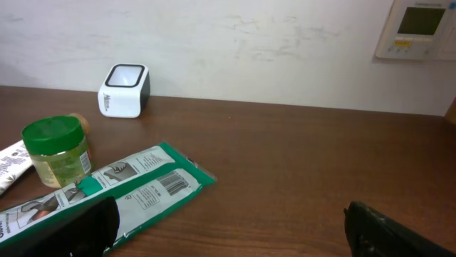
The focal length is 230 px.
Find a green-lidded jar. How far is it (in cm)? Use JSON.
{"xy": [53, 135], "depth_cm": 28.6}
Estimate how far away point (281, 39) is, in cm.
54.5
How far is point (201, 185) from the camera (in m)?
0.33
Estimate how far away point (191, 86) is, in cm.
61.8
